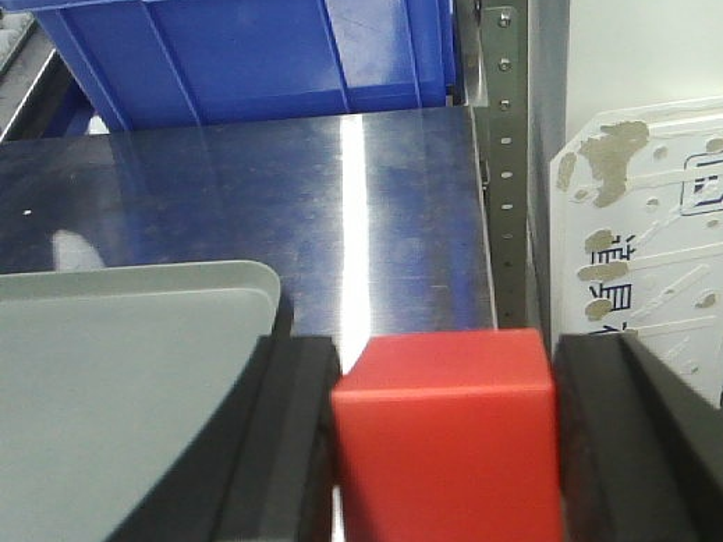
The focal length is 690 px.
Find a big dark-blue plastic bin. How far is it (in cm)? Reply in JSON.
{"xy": [252, 10], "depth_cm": 53.0}
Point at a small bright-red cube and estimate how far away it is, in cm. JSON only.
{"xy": [443, 420], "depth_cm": 9.5}
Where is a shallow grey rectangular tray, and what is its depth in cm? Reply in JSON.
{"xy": [113, 360], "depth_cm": 38.9}
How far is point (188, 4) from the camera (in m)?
0.523
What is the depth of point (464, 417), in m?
0.095
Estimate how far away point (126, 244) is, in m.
0.476
